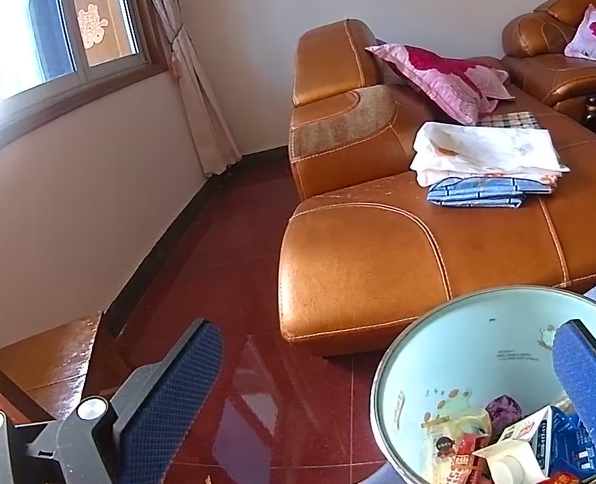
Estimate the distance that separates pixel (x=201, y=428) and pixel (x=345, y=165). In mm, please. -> 886 mm.
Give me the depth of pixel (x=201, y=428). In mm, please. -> 1103 mm.
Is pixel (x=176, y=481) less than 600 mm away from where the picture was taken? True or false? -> False.
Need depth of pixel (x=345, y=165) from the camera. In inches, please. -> 47.4 in.
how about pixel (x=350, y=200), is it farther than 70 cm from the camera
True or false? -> True.
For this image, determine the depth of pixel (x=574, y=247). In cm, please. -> 73.5 cm.
